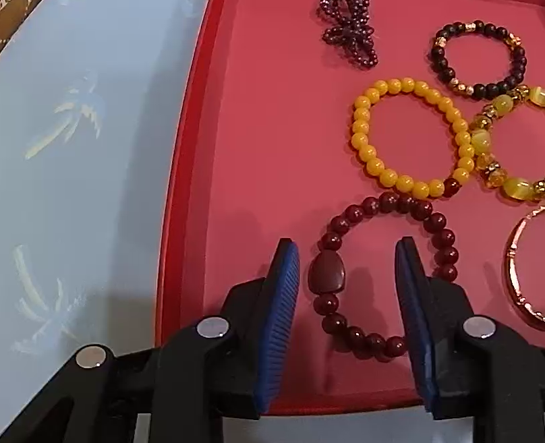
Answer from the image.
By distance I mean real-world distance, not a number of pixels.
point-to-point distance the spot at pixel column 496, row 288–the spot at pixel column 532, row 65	14 cm.
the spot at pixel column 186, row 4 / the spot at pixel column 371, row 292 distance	19 cm.
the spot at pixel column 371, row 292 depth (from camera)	15 cm.
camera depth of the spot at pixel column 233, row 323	9 cm.
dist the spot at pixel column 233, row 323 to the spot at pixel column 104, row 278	9 cm.
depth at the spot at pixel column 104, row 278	16 cm.
